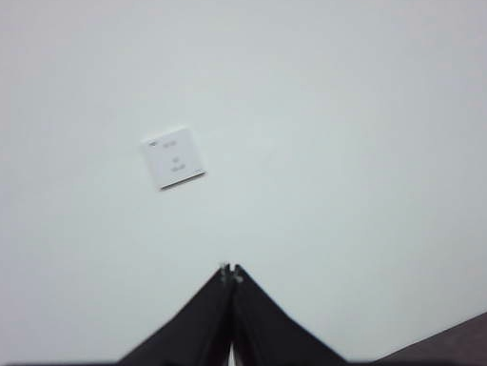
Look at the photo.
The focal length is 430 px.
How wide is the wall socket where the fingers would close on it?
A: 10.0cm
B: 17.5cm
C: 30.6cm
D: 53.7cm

A: 10.0cm

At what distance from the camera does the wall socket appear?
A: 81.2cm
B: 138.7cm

A: 81.2cm

